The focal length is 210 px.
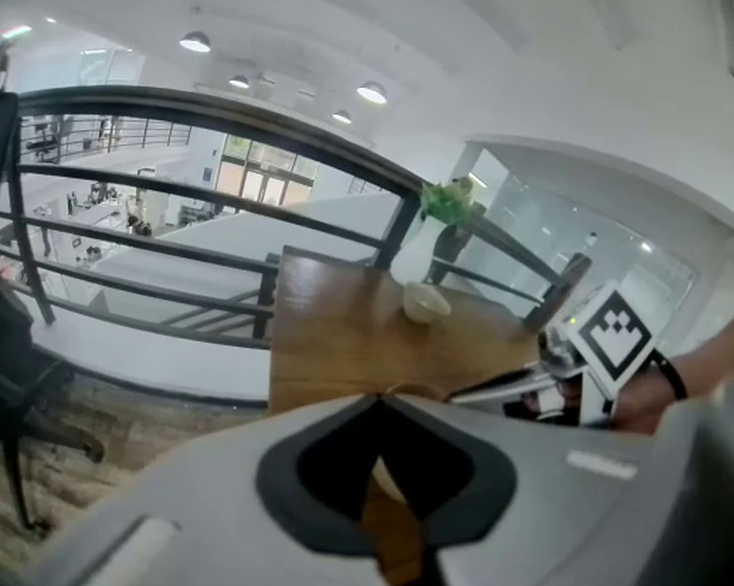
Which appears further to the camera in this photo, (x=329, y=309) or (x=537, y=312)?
(x=537, y=312)

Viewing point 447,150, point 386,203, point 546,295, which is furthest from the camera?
point 447,150

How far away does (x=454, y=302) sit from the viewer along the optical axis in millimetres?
681

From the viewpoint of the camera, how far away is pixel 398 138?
4.764 metres

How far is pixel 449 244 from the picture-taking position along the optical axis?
9.009ft

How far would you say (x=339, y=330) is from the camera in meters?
0.348

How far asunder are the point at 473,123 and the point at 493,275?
9.637 feet

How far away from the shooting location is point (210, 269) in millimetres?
2000

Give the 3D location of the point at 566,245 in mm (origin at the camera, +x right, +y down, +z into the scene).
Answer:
(3419, -804, 2805)

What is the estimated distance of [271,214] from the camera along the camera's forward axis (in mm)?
528

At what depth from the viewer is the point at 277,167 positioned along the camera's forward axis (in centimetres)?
653.5

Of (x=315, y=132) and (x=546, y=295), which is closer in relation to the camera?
(x=315, y=132)

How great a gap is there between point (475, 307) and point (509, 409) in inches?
25.10

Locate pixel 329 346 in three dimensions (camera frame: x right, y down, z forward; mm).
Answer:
(-56, 79, 312)

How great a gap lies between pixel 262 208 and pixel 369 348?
18.00 inches

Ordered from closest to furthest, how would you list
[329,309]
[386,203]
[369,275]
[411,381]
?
[411,381] → [329,309] → [369,275] → [386,203]

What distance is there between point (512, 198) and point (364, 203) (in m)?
3.560

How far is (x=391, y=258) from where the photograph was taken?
711 millimetres

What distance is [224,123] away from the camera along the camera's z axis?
1.196 feet

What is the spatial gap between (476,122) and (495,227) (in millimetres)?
2824

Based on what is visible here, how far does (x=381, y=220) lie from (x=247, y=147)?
686.6 centimetres

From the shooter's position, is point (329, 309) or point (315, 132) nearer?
point (329, 309)

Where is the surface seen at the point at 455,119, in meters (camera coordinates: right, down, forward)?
(1.401, -2.794, 2.694)
